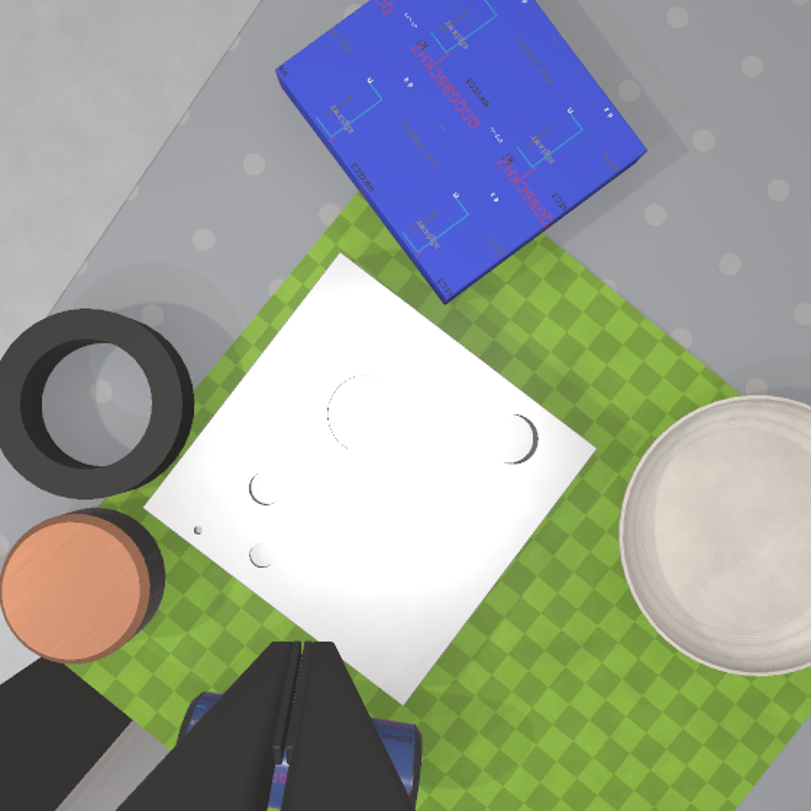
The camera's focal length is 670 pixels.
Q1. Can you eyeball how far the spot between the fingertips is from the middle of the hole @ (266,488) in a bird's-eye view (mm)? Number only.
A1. 55

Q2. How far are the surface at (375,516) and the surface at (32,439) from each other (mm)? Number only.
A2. 205

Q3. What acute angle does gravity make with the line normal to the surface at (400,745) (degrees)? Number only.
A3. 59

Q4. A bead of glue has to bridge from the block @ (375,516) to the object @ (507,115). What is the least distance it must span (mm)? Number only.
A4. 16

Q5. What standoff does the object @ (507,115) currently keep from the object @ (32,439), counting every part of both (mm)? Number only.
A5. 150

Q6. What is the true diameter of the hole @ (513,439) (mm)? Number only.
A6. 30

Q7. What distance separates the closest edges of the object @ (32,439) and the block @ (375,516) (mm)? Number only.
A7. 7

